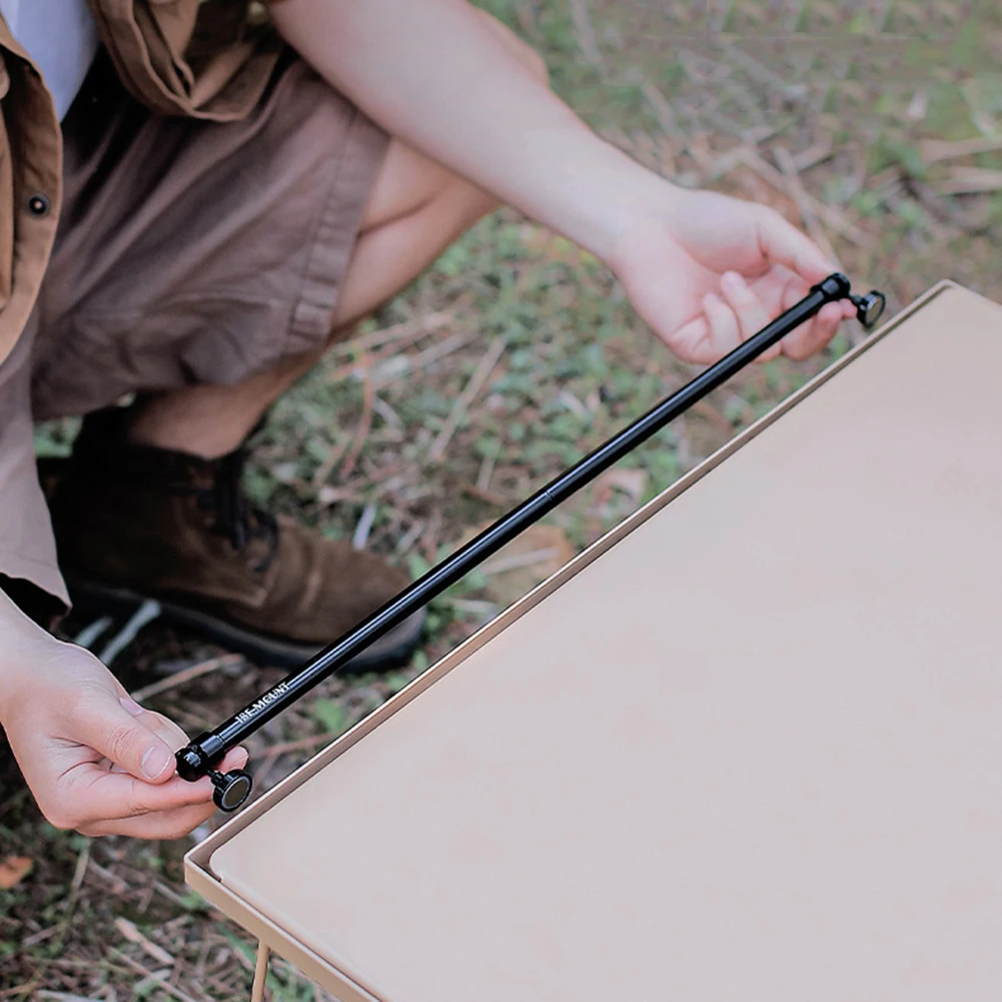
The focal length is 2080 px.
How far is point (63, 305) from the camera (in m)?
1.28
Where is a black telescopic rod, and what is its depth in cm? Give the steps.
Position in the image: (492, 544)
Opposite edges: (182, 774), (844, 277)
Apparent size = √((844 − 182)² + (774 − 277)²) = 828 px
Actual size ≈ 41.2 cm
Depth = focal length × actual size / apparent size = 2080 × 41.2 / 828 = 103.5 cm
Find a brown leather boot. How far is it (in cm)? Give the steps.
Position in the image: (209, 553)
Opposite edges: (59, 482), (413, 646)
Apparent size = √((413 − 59)² + (646 − 482)²) = 390 px
Actual size ≈ 27.5 cm
Depth = focal length × actual size / apparent size = 2080 × 27.5 / 390 = 146.7 cm
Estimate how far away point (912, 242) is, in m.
1.93
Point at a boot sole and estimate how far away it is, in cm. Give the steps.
Position in the image: (247, 638)
Opposite edges: (70, 596), (406, 659)
Apparent size = √((406 − 70)² + (659 − 596)²) = 342 px
Actual size ≈ 24.3 cm
Depth = focal length × actual size / apparent size = 2080 × 24.3 / 342 = 147.8 cm
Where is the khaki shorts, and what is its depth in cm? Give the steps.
Position in the image: (197, 239)
Opposite edges: (32, 377), (353, 107)
Apparent size = √((353 − 32)² + (377 − 107)²) = 419 px
Actual size ≈ 26.5 cm
Depth = focal length × actual size / apparent size = 2080 × 26.5 / 419 = 131.6 cm
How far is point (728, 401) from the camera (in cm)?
174.5
